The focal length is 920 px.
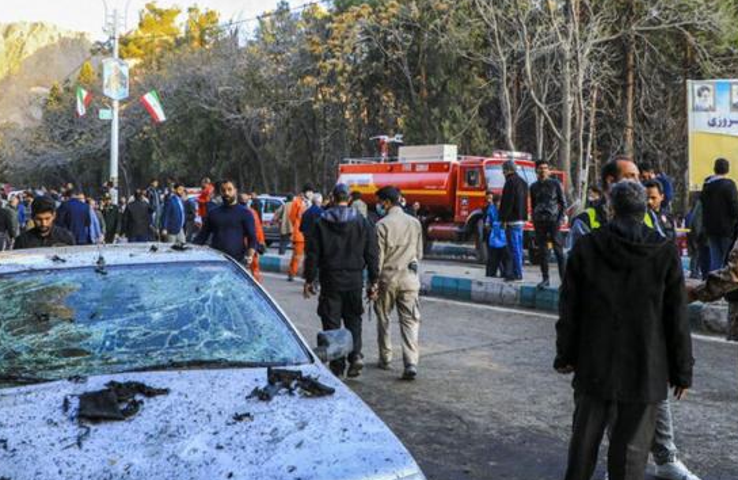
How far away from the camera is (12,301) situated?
3956mm

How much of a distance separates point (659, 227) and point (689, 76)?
2901 centimetres

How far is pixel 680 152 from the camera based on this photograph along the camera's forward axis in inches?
1338

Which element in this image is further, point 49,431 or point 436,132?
point 436,132

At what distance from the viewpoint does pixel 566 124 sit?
92.6ft

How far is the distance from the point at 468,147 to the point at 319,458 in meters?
31.9

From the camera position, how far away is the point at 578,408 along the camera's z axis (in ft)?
15.4

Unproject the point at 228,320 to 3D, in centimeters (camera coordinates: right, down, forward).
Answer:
(-62, 35, 402)

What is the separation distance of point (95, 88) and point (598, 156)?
34.7 meters

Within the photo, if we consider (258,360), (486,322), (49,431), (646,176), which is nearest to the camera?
(49,431)

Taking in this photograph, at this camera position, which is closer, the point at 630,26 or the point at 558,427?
the point at 558,427

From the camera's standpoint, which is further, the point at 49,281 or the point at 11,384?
the point at 49,281

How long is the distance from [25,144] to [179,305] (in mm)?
59088

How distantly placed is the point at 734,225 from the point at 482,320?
3200 mm

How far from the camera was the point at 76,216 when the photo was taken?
16176 mm

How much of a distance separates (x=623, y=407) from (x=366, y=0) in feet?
107

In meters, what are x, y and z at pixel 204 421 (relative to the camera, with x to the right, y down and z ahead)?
(-0.55, 0.60, 3.05)

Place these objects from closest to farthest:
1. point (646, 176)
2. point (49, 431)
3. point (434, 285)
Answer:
1. point (49, 431)
2. point (646, 176)
3. point (434, 285)

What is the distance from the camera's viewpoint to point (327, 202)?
8843 mm

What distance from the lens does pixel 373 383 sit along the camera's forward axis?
8.09m

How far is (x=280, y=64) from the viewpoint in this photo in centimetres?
3809

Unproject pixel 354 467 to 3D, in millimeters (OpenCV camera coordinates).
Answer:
(-46, 694, 2837)

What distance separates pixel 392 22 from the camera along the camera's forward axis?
33.4 m
